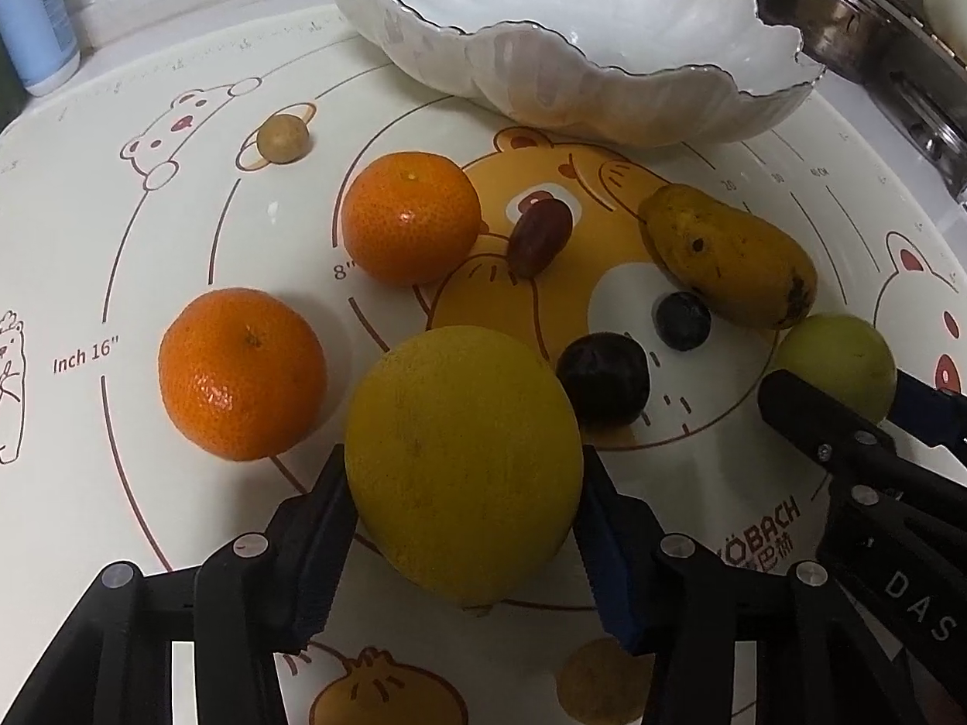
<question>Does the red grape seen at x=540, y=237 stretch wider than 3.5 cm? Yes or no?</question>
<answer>No.</answer>
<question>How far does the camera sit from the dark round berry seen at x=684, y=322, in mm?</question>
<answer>154 mm.</answer>
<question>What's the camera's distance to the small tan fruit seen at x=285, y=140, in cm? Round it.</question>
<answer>18 cm.</answer>
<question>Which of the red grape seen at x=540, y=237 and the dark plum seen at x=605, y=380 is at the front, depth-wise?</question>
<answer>The dark plum.</answer>
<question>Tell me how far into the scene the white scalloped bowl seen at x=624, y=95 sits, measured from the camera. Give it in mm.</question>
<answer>148 mm.</answer>
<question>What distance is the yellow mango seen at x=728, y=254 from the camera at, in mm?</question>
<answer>142 mm.</answer>
